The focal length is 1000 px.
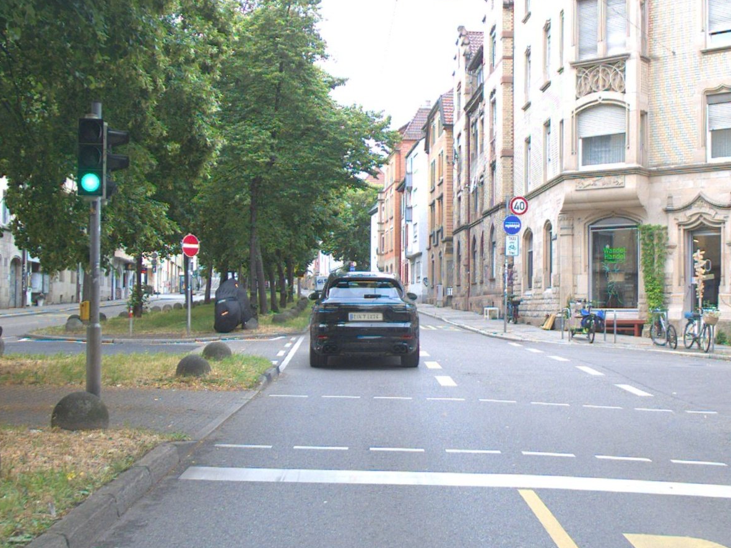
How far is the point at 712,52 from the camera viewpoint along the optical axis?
30.2 meters

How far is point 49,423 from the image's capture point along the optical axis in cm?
966

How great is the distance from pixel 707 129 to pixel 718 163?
1.18m

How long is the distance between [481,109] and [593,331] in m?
26.6

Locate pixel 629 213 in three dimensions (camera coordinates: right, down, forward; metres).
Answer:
(8.49, -1.85, 31.87)

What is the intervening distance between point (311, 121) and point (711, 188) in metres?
12.3

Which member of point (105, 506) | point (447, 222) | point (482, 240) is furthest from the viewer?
point (447, 222)

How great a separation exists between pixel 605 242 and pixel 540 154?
396cm

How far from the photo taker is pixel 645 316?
103ft

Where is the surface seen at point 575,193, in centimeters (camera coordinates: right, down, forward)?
(681, -248, 3214)

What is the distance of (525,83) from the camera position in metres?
39.5

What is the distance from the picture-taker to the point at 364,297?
17001 mm

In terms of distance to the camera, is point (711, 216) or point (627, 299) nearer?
point (711, 216)

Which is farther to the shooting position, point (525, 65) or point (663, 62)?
point (525, 65)

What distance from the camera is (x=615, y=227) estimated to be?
106 feet

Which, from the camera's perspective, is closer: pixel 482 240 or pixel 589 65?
pixel 589 65

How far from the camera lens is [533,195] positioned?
3773 centimetres

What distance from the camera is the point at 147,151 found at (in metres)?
12.8

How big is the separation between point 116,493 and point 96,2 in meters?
4.95

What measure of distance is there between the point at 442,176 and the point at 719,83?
1493 inches

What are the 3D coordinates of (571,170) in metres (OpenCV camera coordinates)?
(6.69, -3.22, 32.24)

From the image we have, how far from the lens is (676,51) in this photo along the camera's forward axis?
102ft

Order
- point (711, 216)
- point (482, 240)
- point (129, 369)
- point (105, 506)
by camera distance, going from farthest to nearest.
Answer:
point (482, 240), point (711, 216), point (129, 369), point (105, 506)
